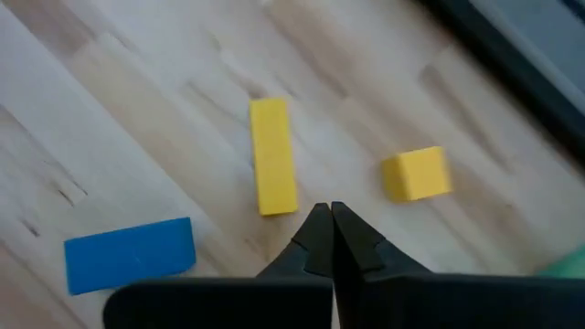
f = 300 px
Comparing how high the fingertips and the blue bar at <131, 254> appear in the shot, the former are higher.
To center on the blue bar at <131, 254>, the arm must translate left.
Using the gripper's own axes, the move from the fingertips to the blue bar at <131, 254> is 101 mm left, 46 mm down and 37 mm forward.
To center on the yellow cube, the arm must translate right.
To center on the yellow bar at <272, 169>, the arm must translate left.
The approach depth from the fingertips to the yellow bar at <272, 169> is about 82 mm.
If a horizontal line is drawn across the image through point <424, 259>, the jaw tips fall above it.
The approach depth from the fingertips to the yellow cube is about 74 mm.
